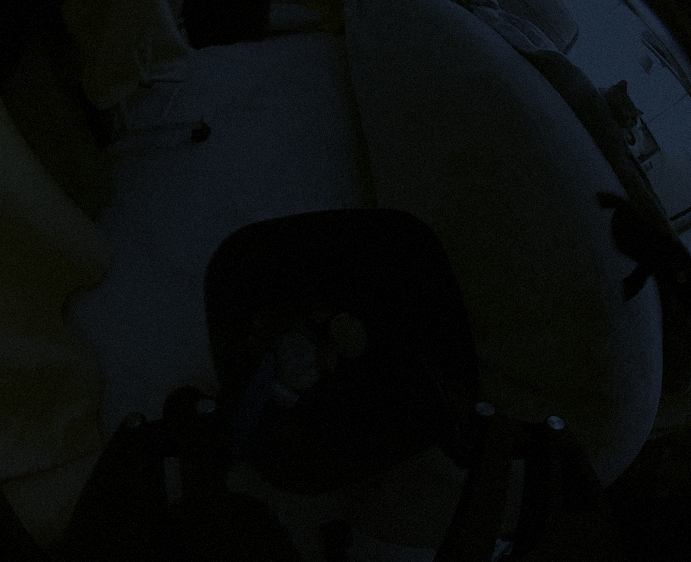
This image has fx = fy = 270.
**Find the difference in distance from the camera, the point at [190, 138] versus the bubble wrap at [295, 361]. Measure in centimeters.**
8 centimetres

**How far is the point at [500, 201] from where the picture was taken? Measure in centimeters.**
23 centimetres

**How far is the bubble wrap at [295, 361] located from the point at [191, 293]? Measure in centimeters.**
22 centimetres

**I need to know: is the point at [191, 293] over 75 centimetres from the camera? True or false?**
false

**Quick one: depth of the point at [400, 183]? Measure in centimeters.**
40 centimetres

